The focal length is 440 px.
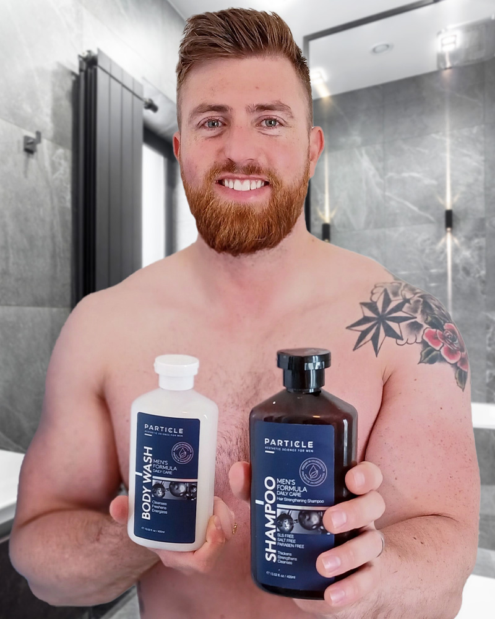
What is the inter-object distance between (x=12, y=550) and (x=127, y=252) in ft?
2.32

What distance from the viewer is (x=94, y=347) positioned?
2.21 feet

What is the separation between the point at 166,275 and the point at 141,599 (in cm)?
50

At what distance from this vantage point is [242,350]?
24.7 inches

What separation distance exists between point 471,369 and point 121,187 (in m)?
1.12

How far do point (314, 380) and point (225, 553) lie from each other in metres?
0.32

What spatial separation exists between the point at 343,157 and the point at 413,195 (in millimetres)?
255

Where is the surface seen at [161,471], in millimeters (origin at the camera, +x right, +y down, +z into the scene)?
(-89, 166, 447)

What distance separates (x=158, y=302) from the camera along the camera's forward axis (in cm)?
70

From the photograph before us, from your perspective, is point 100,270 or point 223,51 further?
point 100,270

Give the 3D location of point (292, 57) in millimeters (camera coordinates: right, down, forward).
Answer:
(63, -350, 604)

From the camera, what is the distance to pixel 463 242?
1375 mm

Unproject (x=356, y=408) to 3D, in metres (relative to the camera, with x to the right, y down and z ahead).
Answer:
(0.14, 0.13, 0.56)

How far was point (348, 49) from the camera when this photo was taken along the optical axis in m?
1.22

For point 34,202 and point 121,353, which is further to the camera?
point 34,202

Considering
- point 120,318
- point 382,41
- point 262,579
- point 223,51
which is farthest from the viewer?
point 382,41

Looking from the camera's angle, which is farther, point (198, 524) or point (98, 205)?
point (98, 205)

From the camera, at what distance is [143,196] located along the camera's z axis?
3.60ft

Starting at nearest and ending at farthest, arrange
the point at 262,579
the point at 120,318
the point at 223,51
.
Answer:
the point at 262,579, the point at 223,51, the point at 120,318

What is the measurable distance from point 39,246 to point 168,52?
516 millimetres

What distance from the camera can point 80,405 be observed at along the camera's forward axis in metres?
0.65

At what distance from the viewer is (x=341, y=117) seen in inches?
53.5

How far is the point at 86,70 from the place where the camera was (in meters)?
1.12
